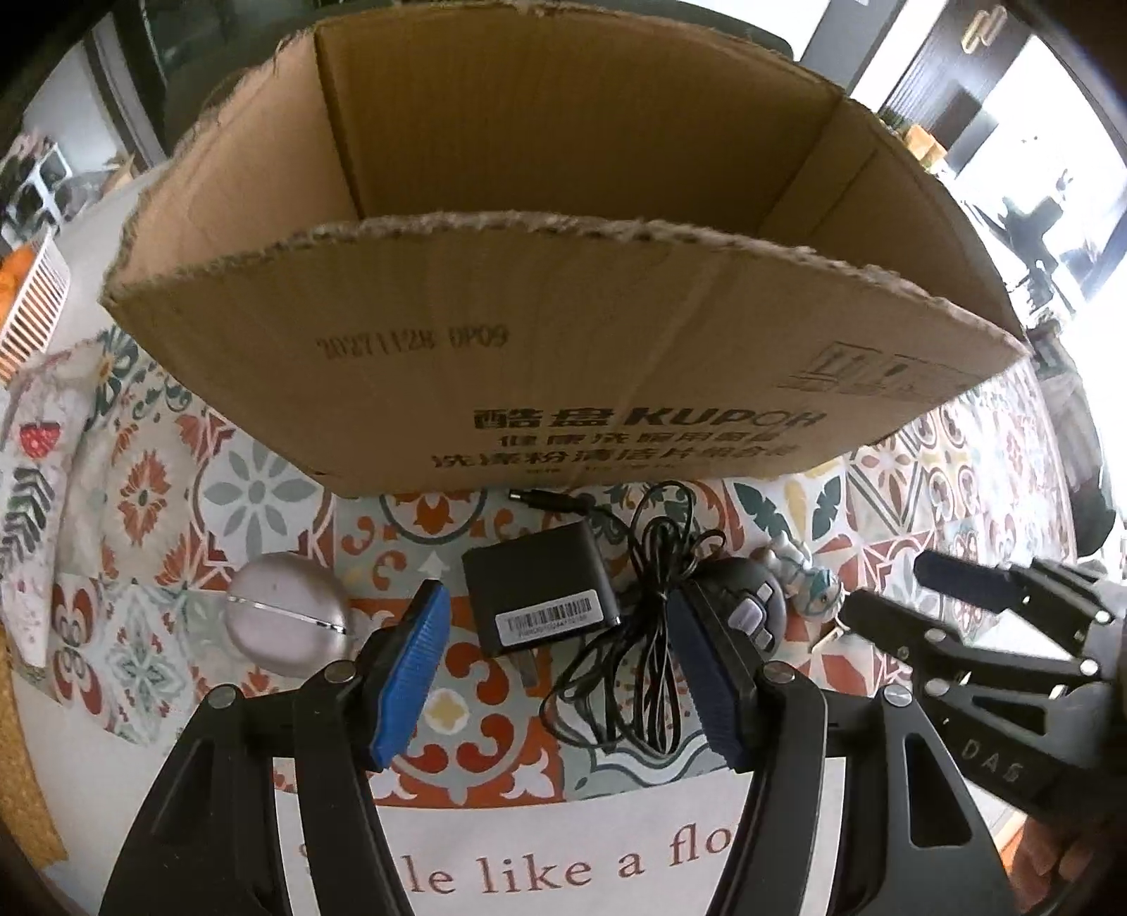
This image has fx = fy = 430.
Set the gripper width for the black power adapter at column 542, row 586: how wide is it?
5.1 centimetres.
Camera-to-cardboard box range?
4.7 centimetres.
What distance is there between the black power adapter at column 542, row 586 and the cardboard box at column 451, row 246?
12.4 centimetres.
